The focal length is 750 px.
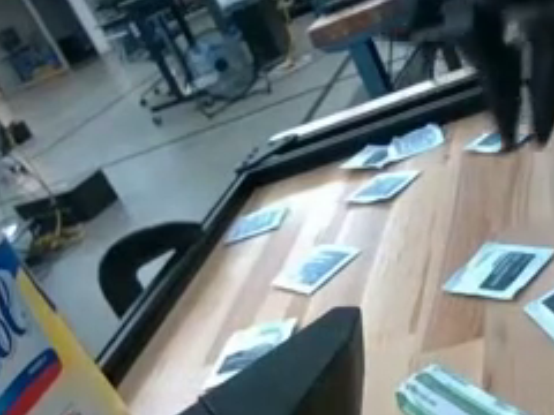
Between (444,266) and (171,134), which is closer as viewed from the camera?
(444,266)

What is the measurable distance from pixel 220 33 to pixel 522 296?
464.0cm

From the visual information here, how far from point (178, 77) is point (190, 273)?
14.771 feet

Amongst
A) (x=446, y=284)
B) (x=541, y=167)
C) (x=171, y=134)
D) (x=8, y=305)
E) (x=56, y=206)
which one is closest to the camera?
(x=8, y=305)

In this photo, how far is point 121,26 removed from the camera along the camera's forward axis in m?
5.281

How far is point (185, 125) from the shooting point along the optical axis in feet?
15.528

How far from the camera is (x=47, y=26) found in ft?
17.334

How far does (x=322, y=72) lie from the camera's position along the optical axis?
4507 mm

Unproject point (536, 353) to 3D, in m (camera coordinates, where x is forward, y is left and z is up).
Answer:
(0.370, -0.134, -0.077)

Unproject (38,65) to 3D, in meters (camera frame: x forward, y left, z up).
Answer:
(5.336, 1.495, 0.917)

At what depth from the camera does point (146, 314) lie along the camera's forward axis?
62.8 centimetres

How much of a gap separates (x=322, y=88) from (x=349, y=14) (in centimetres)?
259.1

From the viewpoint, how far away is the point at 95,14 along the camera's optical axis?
5.296 meters

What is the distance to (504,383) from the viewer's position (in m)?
0.360

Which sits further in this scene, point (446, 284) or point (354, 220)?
point (354, 220)

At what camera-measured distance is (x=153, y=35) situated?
16.519ft

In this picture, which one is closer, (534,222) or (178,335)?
(534,222)

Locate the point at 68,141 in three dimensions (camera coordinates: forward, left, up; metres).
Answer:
(5.353, 1.321, 0.428)

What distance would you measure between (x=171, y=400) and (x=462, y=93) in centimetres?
45.9

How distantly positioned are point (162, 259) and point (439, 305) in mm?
332

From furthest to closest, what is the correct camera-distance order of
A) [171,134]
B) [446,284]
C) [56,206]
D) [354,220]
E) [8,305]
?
[171,134] > [56,206] > [354,220] > [446,284] > [8,305]

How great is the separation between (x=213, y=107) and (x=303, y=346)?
15.634 feet

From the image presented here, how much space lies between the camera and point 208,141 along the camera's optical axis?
415.6cm
